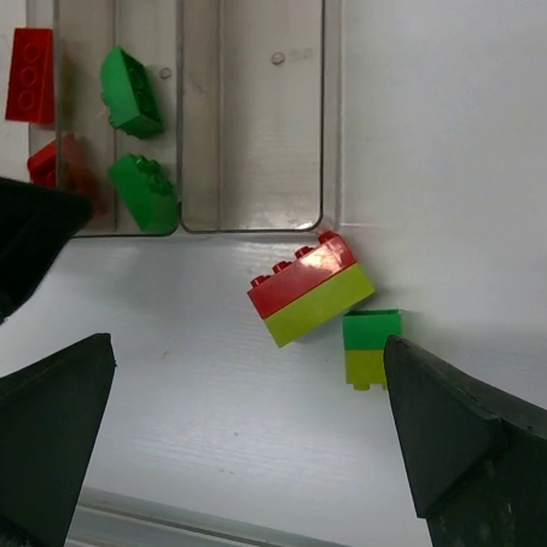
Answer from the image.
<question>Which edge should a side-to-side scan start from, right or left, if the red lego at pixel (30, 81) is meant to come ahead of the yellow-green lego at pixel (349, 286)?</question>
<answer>Left.</answer>
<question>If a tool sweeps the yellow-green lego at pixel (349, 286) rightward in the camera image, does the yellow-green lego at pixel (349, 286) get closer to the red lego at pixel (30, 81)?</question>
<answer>No.</answer>
